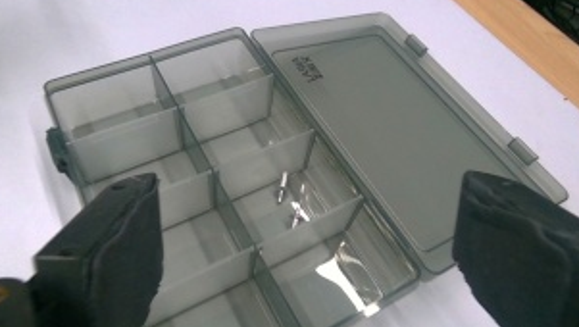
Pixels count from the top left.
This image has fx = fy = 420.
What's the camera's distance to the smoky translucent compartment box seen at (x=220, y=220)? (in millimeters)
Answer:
~247 millimeters
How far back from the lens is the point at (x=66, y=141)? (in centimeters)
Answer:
~21.9 centimeters
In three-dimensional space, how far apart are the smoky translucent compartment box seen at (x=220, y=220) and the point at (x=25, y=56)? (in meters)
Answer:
~0.198 meters
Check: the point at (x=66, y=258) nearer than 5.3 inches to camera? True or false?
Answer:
True
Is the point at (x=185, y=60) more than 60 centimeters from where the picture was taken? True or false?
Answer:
False
